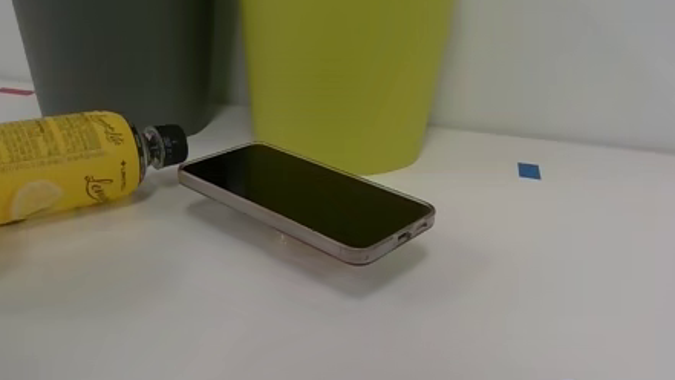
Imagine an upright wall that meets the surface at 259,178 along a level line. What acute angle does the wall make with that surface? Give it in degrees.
89
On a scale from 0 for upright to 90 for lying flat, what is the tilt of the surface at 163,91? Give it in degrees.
9
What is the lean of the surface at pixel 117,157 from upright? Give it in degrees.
19
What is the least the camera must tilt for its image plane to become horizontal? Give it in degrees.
67
